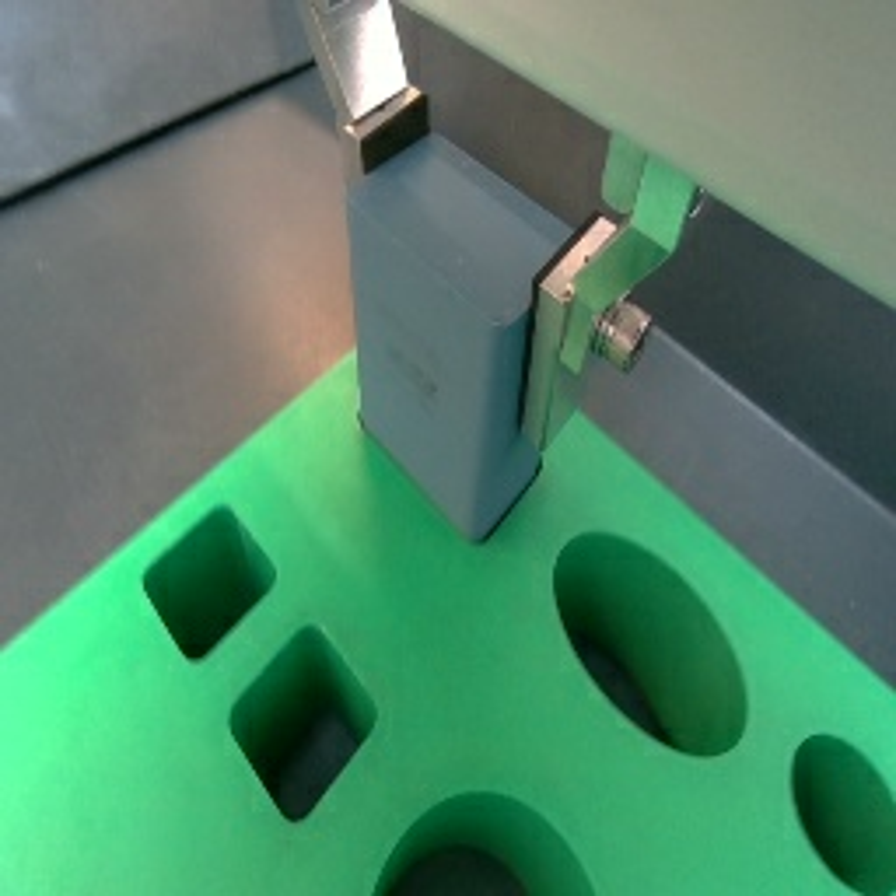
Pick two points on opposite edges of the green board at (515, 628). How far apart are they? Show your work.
Physical span ≈ 20.6 cm
Endpoints: (33, 628), (817, 628)
Span in the image = 817 - 33 = 784 px
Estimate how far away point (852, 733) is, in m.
0.137
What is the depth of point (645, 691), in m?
0.185
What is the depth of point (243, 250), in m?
0.287
